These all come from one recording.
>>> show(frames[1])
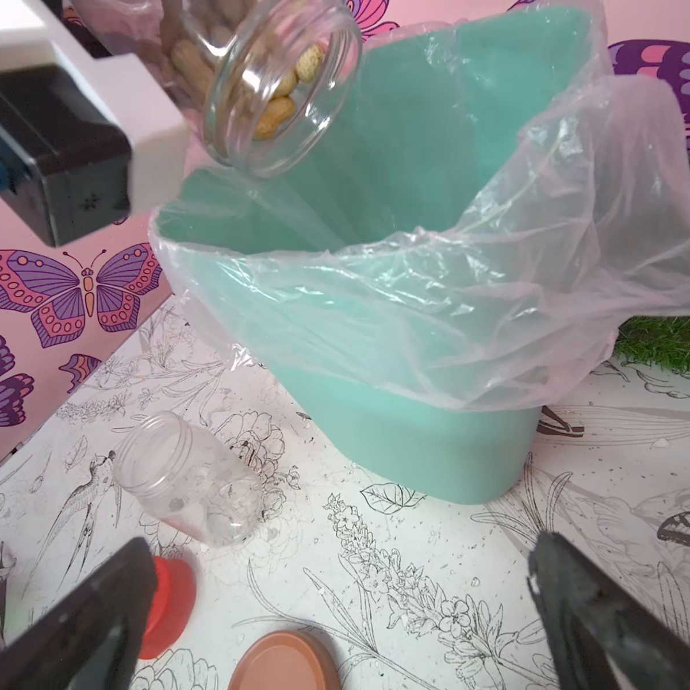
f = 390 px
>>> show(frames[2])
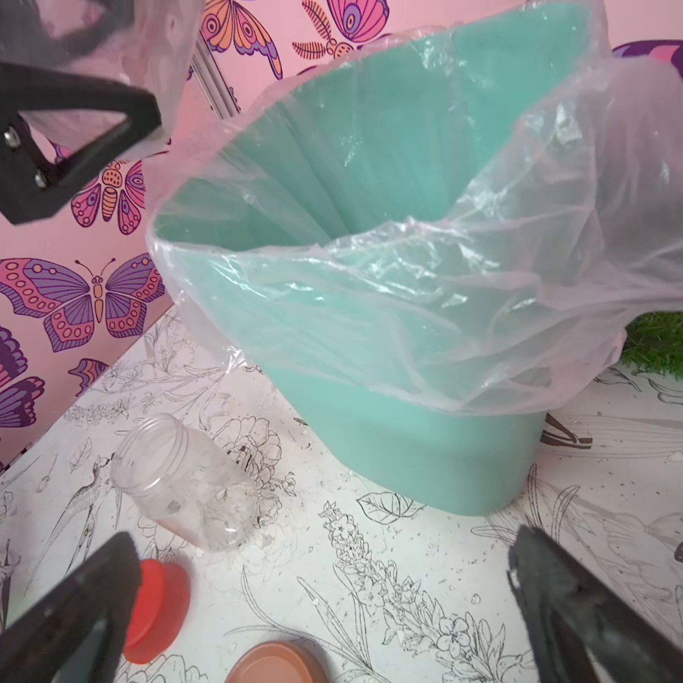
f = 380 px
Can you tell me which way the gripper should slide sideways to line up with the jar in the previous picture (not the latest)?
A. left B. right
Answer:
A.
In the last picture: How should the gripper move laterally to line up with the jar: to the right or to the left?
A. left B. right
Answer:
A.
